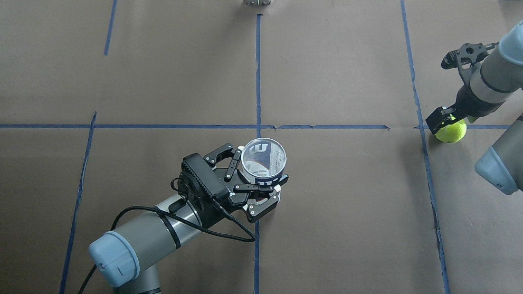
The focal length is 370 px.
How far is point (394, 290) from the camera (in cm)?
76.5
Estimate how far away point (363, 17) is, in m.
1.022
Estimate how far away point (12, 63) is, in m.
0.952
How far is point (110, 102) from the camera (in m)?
0.924
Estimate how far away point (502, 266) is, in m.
0.790
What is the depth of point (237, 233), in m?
0.808
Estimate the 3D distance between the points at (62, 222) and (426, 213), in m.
0.809
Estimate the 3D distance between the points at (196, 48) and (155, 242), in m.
0.621
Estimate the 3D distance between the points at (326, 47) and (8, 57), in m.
0.836
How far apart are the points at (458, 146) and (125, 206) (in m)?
0.788
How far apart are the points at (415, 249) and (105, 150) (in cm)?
73.6
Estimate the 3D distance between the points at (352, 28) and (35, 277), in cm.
97.2
